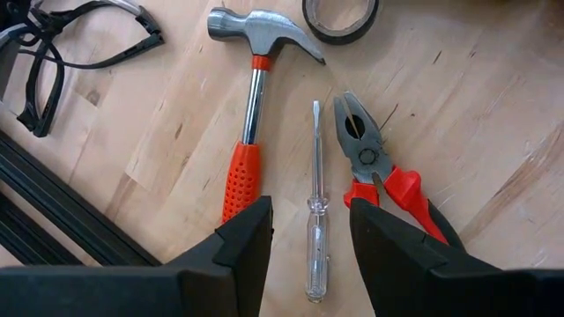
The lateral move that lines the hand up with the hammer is 0.021 m to the left.
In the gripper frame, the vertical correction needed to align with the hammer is 0.072 m up.
